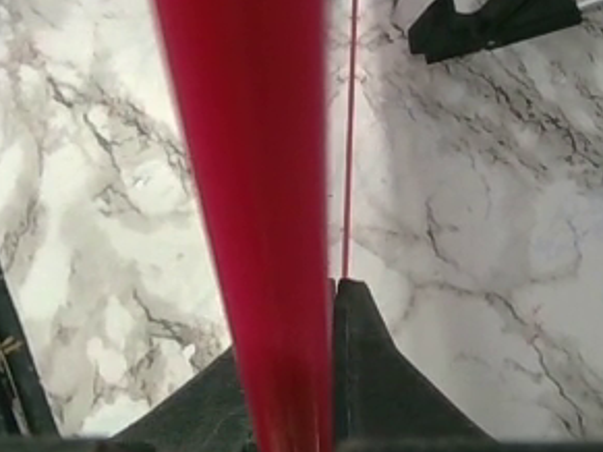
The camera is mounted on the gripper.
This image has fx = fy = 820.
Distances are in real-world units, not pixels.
measured distance point <185, 438> to point <162, 166>	33.6 cm
line length point <139, 25> to point <54, 131>	7.4 cm
lens-to-point <158, 239> distance	39.5 cm
camera depth of point <185, 438>	8.1 cm
point <357, 144> distance from point <158, 239>	10.6 cm
farther item, point <541, 283> vs point <54, 131>	point <54, 131>
point <357, 144> distance from lens	36.9 cm
point <139, 25> camera range	45.0 cm
